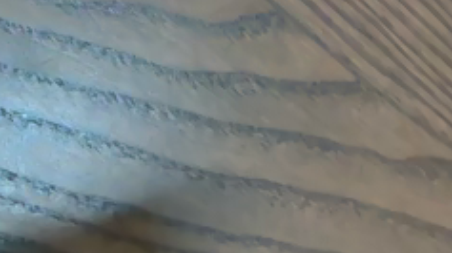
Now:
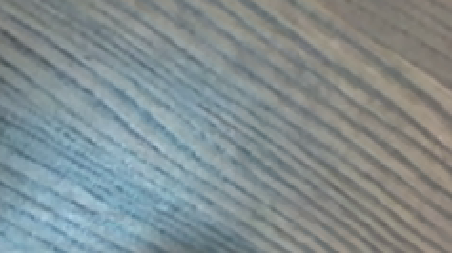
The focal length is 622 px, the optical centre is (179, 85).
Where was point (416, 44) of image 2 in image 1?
out of view
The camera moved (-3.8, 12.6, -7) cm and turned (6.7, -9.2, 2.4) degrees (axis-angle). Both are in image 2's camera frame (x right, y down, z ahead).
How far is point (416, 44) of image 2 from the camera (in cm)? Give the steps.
Match in image 1: out of view, so can't triangulate
Estimated depth ≈ 19.3 cm
